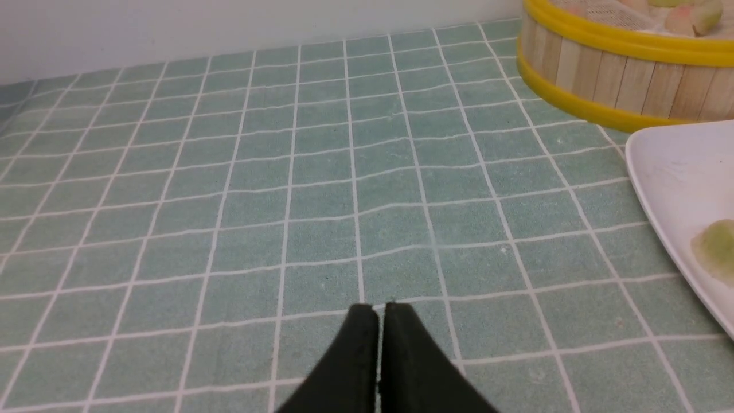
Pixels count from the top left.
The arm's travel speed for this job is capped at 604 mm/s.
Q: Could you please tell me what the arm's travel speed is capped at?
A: The arm's travel speed is capped at 604 mm/s.
Q: Estimate depth: the plate at (676, 172). Roughly is fine.
A: 33 centimeters
Q: distance between the spot at (516, 243) and the spot at (555, 211)? Roughly is fine.
A: 4 centimeters
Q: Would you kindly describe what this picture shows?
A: A dark gripper points over a grey-green surface with a grid of pale lines, with part of a yellow-rimmed round container and part of a white plate holding a pale greenish item at the right.
Q: How far away does the basket at (619, 75) sit from the point where this was shot? Roughly is fine.
A: 36 centimeters
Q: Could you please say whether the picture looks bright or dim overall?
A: Fairly dim, with soft lighting
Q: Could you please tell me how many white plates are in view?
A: One, partly in view
